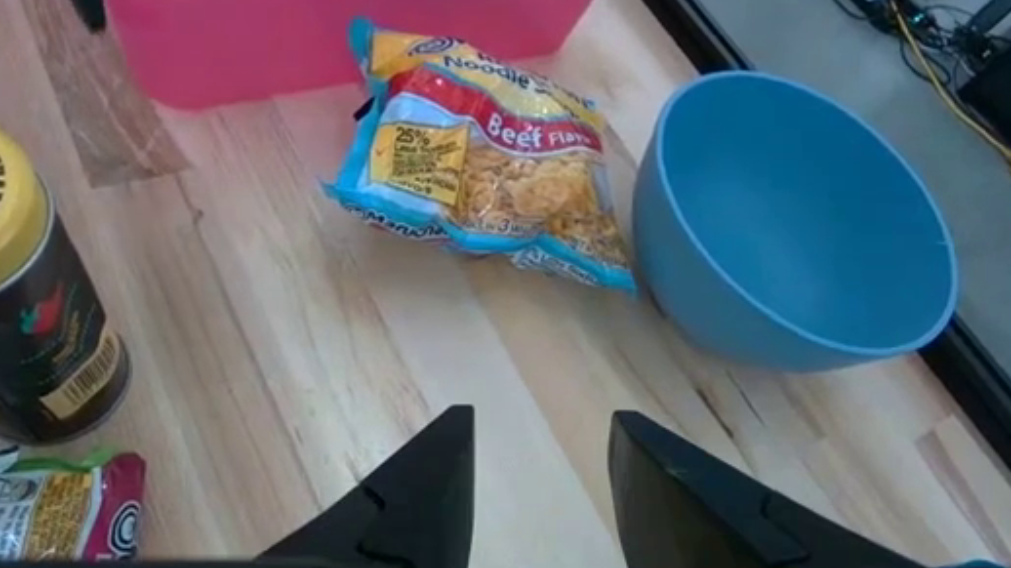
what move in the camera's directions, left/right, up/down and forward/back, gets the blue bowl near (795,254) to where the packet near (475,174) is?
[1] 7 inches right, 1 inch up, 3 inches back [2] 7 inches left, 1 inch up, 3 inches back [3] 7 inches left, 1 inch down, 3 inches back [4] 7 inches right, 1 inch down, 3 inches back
[2] 7 inches left, 1 inch up, 3 inches back

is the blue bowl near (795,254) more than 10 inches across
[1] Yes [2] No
[2] No

